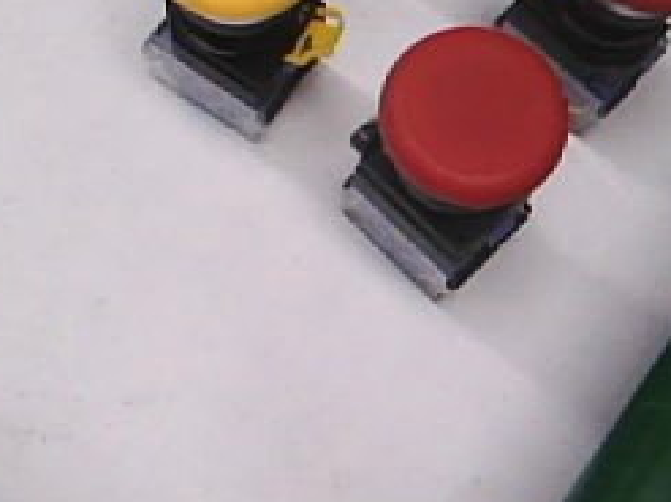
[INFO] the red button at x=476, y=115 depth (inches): 10
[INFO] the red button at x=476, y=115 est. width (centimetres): 4
